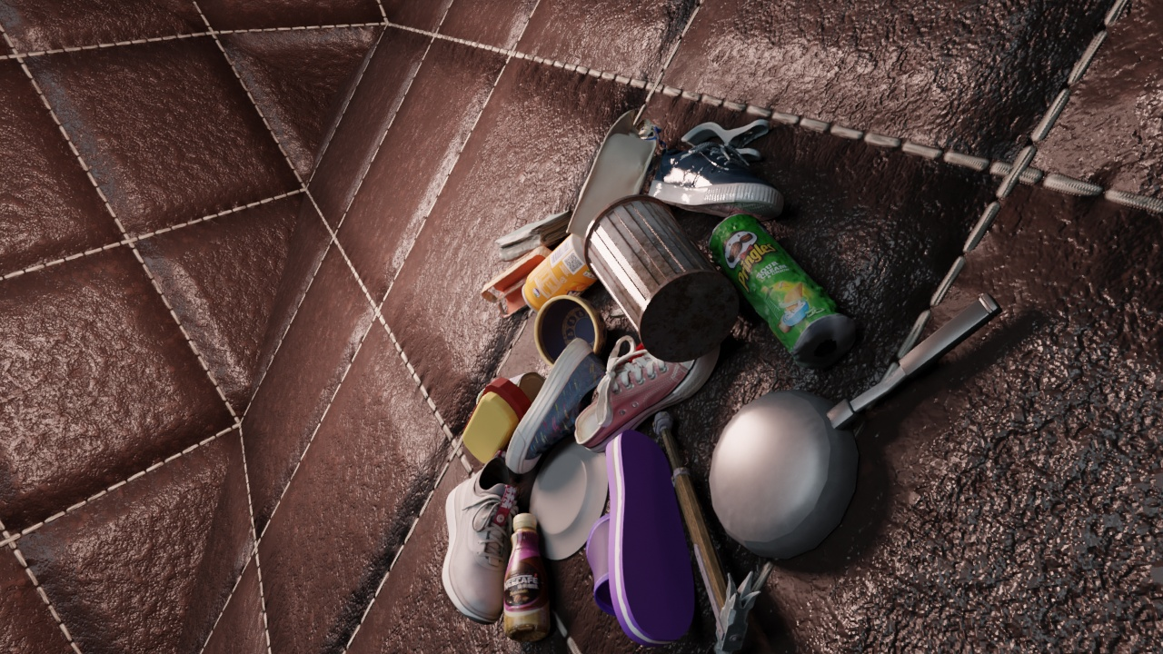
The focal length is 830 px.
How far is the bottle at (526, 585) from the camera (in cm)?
112.2
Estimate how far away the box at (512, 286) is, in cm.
142.6
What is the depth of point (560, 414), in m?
1.14
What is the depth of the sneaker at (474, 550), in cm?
119.4
